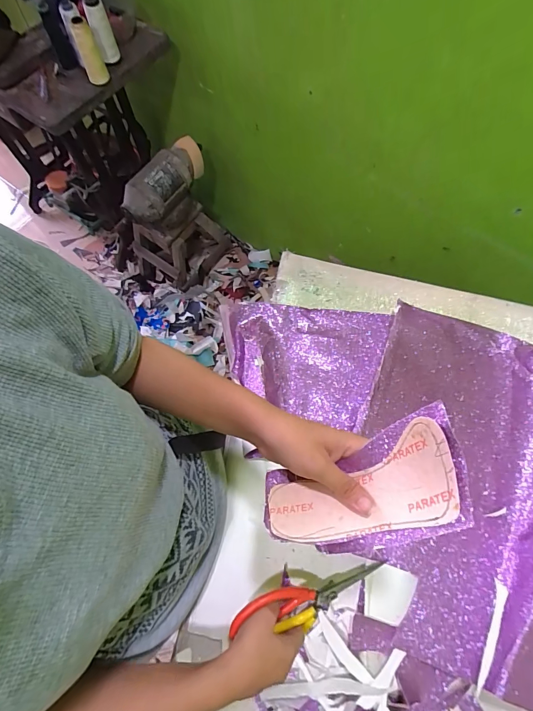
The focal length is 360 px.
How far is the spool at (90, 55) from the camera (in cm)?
82.0
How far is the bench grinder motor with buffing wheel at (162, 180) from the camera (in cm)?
109.6
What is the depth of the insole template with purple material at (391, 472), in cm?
28.6
